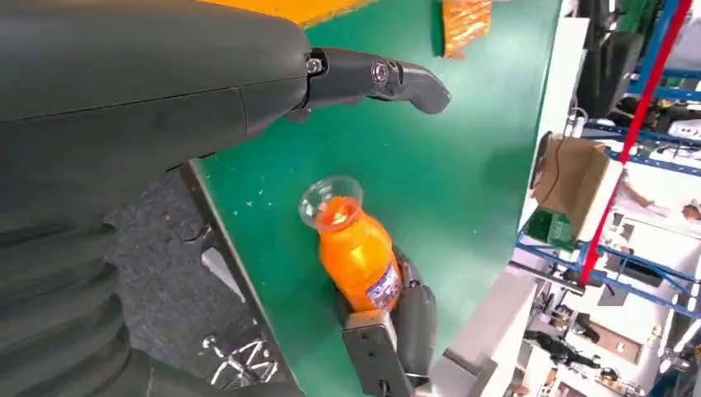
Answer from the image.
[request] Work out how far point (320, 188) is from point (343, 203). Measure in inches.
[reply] 1.1 inches.
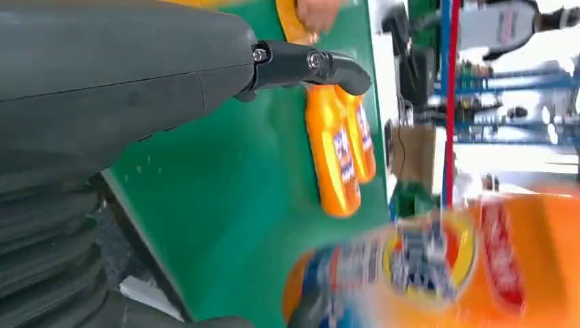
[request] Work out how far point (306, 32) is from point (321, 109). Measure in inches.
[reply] 5.3 inches.
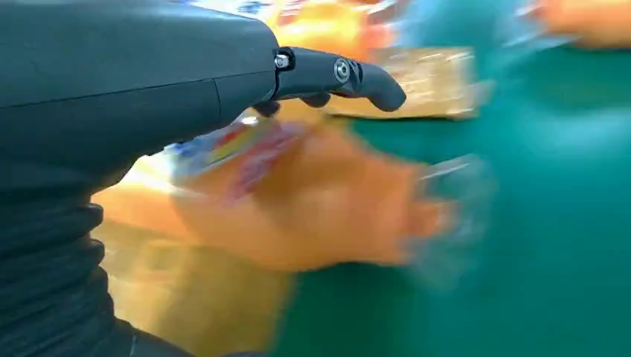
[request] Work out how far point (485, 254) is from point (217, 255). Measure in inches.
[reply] 6.1 inches.
